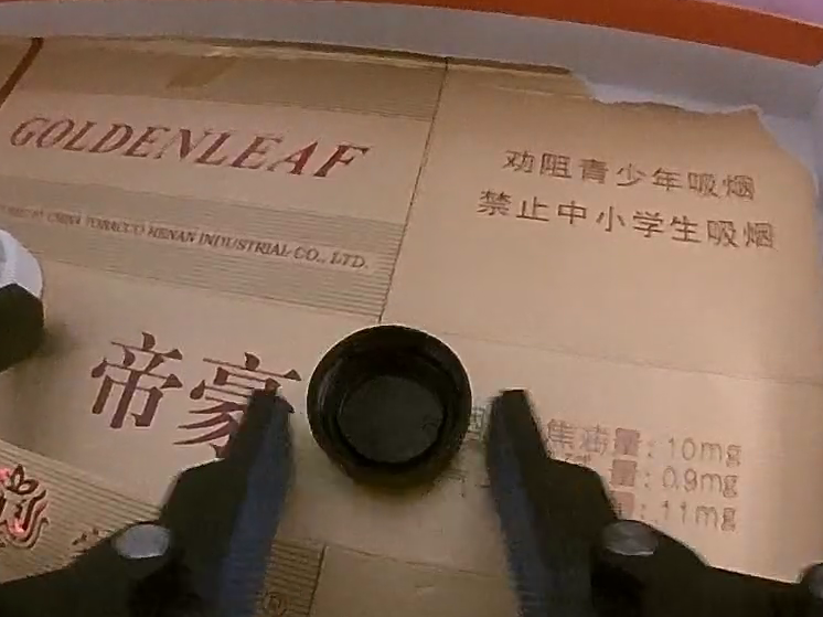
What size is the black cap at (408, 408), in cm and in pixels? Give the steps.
Physical size ≈ 2.9 cm
Opposite edges: (307, 392), (467, 418)
Apparent size = sqrt((467 - 307)^2 + (418 - 392)^2) = 162 px
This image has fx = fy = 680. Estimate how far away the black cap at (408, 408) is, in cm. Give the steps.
Depth = focal length * physical size / apparent size = 680 * 2.9 / 162 = 12.2 cm
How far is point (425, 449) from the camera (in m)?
0.119
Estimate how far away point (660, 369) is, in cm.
13.2
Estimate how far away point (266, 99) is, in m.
0.185
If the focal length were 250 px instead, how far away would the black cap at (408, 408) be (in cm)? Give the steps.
Depth = focal length * physical size / apparent size = 250 * 2.9 / 162 = 4.5 cm
